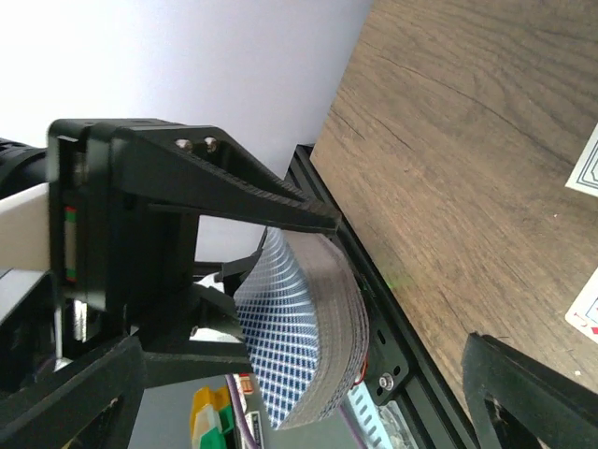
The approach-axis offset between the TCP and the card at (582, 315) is 3.9 inches.
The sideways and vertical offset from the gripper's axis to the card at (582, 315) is 6.4 inches right and 2.6 inches down.
